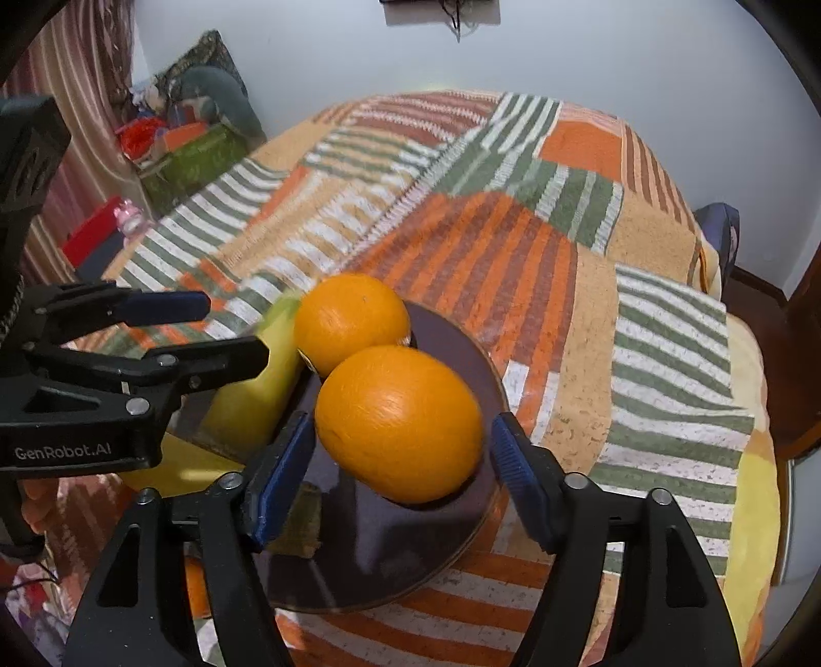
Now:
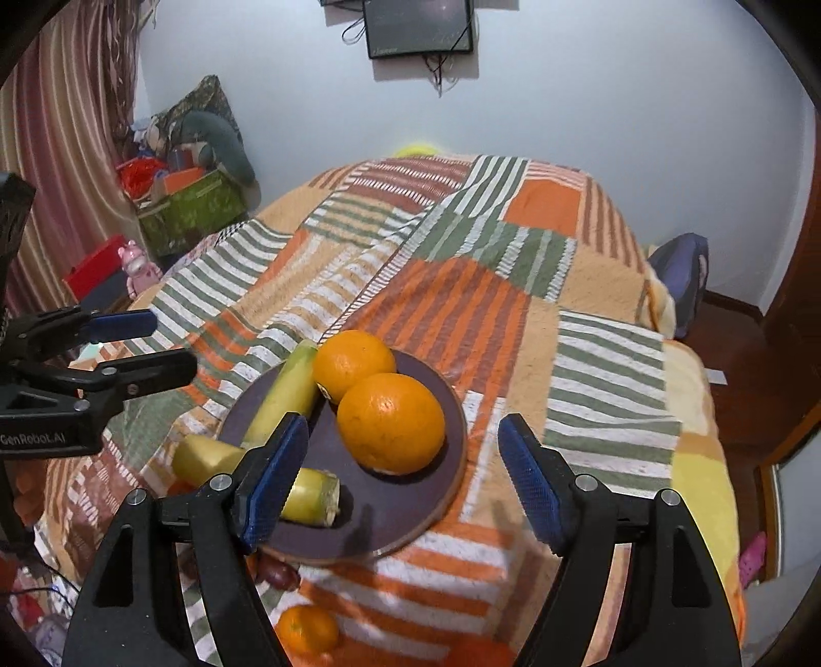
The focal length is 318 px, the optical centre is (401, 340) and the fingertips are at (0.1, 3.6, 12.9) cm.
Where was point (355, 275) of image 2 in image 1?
[360, 211]
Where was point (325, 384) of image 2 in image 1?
[308, 351]
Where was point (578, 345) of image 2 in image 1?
[641, 308]
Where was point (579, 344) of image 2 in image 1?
[642, 306]
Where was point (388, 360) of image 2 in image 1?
[397, 317]
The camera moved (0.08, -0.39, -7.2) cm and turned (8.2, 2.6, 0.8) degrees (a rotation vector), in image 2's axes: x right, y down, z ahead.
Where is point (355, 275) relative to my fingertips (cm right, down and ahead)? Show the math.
Same point in image 1: (360, 211)
Lens distortion: too large to triangulate
Depth ≈ 35.8 cm
Right of the camera = (x - centre x) * depth / focal length = (355 - 401) * 35.8 / 318 = -5.2 cm
Down from the camera = (y - centre y) * depth / focal length = (275 - 340) * 35.8 / 318 = -7.3 cm
From the fingertips = (right, down, depth) - fingertips = (-5.2, -7.3, 35.8) - (0.1, 3.6, 12.9) = (-5.3, -10.9, 22.9) cm
Would the fingertips close on that exact spot? no
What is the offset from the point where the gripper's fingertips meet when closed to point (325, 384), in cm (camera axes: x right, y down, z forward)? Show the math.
Same point in image 1: (308, 351)
Lens distortion: small
Without the rotation = (308, 351) rotated by (-8.2, -2.6, -0.8) degrees = (291, 399)
Shift in x = 291 - 325 = -34 px
Pixels from centre = 291 - 401 = -110 px
Depth = (focal length * move right - pixels from centre * move ahead) / shift = (318 * 0.08 - (-110) * (-7.2)) / (-34) = (25.44 - 792) / (-34) = -766.56 / (-34) = 22.5 cm
Right of the camera = (x - centre x) * depth / focal length = (325 - 401) * 22.5 / 318 = -5.4 cm
Down from the camera = (y - centre y) * depth / focal length = (384 - 340) * 22.5 / 318 = 3.1 cm
From the fingertips = (right, down, depth) - fingertips = (-5.4, 3.1, 22.5) - (0.1, 3.6, 12.9) = (-5.5, -0.5, 9.6) cm
Would the fingertips close on that exact spot? no
